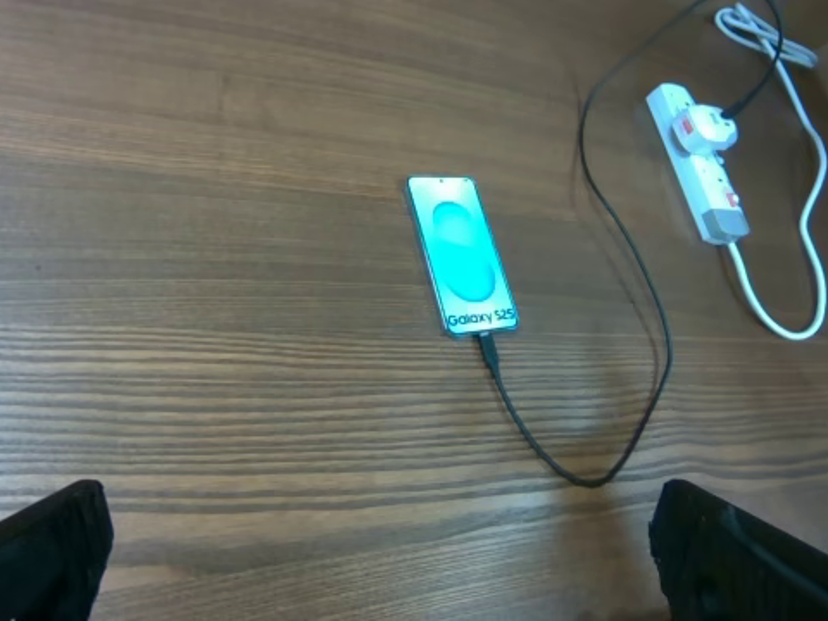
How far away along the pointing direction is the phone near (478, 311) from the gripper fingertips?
34 centimetres.
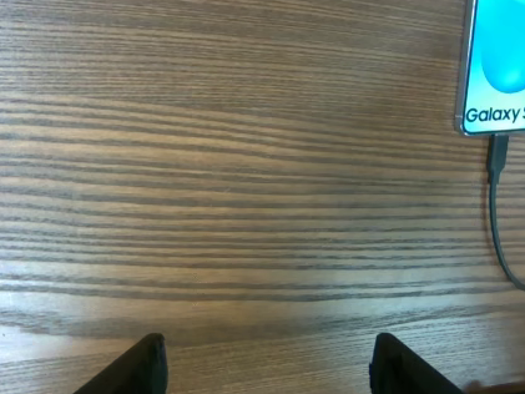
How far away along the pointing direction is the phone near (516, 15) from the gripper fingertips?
20 centimetres.
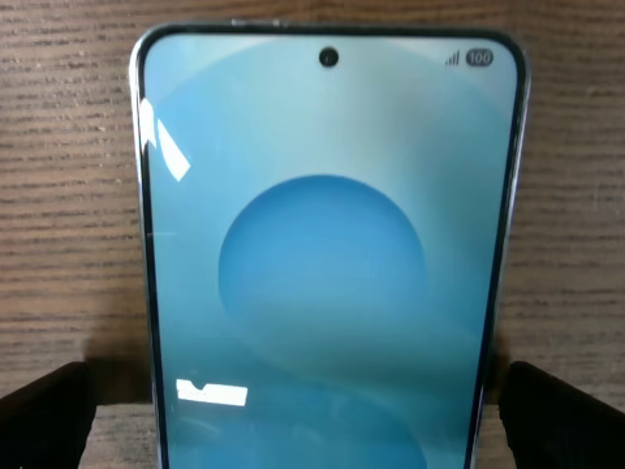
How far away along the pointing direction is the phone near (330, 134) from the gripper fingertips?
1 centimetre.
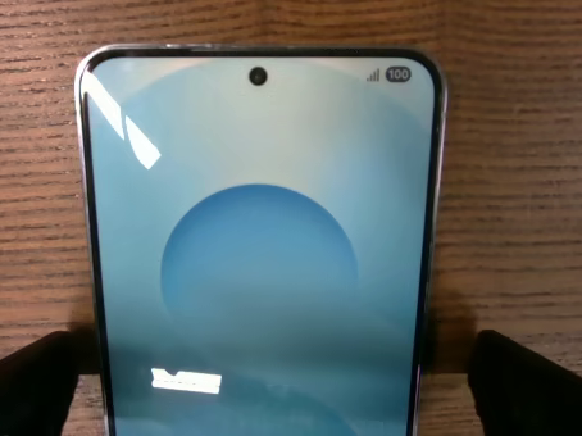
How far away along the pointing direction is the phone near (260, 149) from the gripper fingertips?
1 centimetre.
